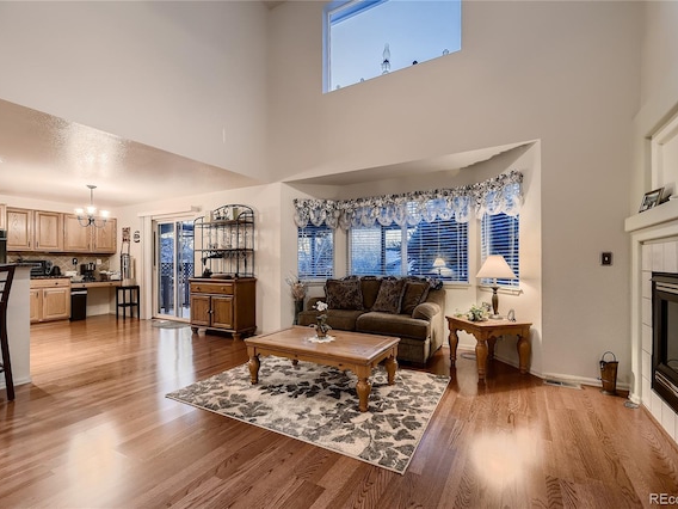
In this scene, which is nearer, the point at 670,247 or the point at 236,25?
the point at 670,247

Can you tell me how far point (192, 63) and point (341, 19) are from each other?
2.38m

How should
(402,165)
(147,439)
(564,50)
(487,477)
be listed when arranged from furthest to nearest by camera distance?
(402,165)
(564,50)
(147,439)
(487,477)

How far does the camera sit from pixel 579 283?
2951 millimetres

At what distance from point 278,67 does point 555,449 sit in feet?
18.2

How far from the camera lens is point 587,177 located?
9.57ft

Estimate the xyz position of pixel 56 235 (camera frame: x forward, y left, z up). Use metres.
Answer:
(6.35, 5.50, 0.36)

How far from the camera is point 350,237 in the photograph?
519 cm

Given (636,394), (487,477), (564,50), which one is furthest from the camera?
(564,50)

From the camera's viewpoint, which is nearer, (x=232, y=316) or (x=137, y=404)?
(x=137, y=404)

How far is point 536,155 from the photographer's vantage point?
3.15 meters

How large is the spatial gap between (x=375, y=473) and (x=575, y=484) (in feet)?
3.41

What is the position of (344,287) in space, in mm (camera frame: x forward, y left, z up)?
(4593, -81, -472)

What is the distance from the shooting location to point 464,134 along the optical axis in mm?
3499

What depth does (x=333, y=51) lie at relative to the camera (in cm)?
475

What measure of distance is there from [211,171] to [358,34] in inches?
115

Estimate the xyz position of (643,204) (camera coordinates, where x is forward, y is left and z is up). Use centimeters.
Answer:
(248, -241, 39)

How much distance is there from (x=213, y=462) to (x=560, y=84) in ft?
13.7

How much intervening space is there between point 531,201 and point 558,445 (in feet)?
7.29

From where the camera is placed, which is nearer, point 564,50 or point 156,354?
point 564,50

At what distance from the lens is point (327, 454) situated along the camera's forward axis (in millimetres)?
1928

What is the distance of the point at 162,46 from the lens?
138 inches

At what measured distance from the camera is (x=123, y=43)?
3163mm
